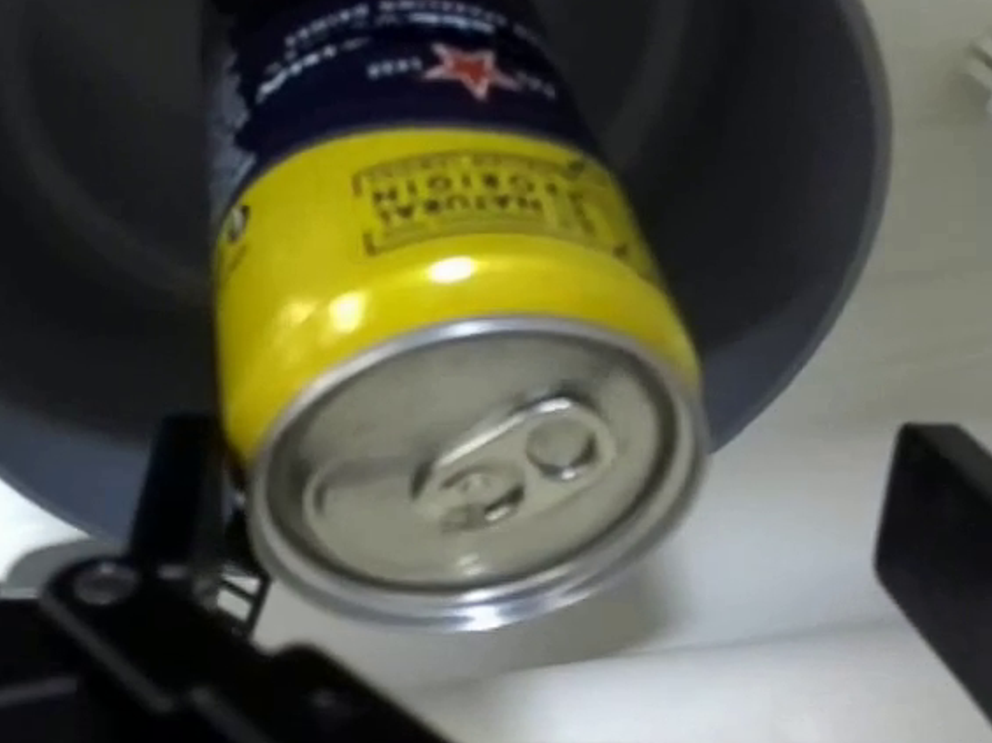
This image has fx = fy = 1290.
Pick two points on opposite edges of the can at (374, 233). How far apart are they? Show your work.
Physical span ≈ 4.9 cm
Endpoints: (215, 272), (613, 176)
Span in pixels = sqrt((613 - 215)^2 + (272 - 176)^2) = 409 px
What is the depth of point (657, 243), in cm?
27.6
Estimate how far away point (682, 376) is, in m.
0.140
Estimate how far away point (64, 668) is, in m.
0.109
